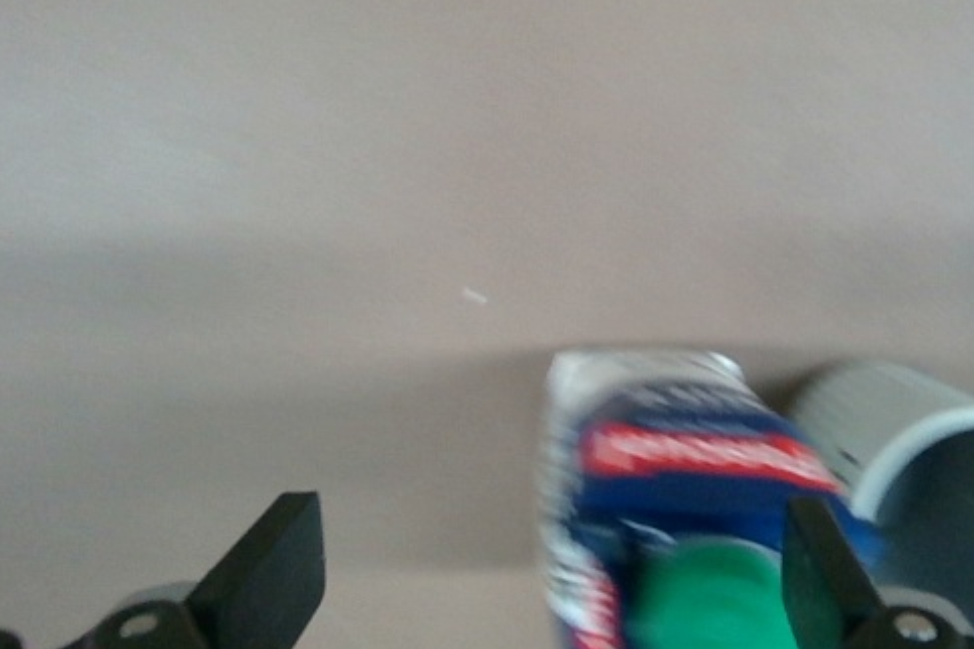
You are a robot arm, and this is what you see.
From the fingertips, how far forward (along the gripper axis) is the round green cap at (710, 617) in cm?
2.1 centimeters.
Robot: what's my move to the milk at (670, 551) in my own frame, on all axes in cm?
2.8 centimeters right, 1.7 centimeters down, 2.9 centimeters forward.
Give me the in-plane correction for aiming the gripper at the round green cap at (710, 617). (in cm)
3.7 centimeters right, 2.9 centimeters down.
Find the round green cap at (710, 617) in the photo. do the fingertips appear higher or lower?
Higher.
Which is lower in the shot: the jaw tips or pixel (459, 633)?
Pixel (459, 633).
